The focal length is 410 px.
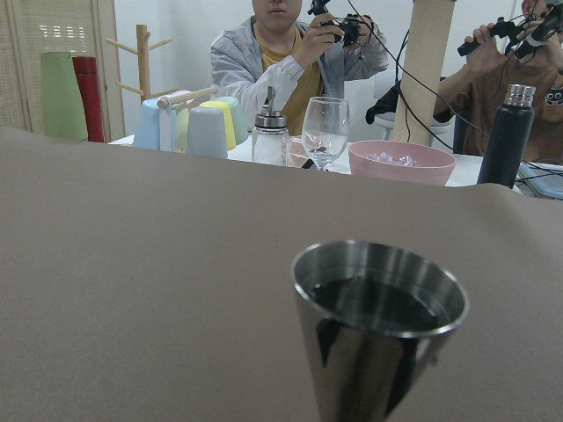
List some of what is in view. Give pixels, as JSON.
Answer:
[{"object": "jigger", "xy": [378, 326]}]

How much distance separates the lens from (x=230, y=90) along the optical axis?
1.287 m

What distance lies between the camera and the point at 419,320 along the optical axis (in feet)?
0.399

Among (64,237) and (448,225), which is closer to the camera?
(64,237)

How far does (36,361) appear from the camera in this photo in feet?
0.749

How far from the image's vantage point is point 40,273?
309 millimetres

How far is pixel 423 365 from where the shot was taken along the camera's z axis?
97 millimetres

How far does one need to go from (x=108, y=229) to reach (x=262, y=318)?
192 millimetres

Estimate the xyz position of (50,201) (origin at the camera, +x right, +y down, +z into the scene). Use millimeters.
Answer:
(-246, -12, 435)

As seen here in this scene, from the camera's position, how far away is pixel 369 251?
130 mm

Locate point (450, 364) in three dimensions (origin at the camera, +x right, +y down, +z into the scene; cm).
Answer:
(10.2, 9.2, 24.8)

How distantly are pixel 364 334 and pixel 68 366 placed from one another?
20.1 centimetres

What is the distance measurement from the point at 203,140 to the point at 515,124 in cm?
59.9

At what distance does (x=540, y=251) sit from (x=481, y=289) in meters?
0.116

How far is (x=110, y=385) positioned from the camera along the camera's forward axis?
21.6 cm

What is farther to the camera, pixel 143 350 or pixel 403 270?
pixel 143 350

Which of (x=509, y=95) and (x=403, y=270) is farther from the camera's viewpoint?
(x=509, y=95)

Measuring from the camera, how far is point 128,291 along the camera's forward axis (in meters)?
0.296
